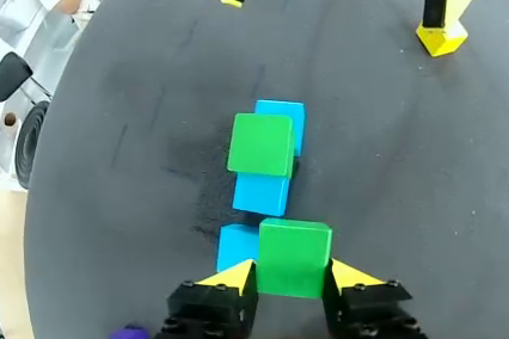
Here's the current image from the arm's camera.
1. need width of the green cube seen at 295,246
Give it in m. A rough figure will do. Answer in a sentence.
Edge to edge, the green cube seen at 295,246 spans 0.03 m.
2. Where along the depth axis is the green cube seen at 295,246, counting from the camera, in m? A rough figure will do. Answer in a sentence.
The photo places the green cube seen at 295,246 at a depth of 0.10 m.
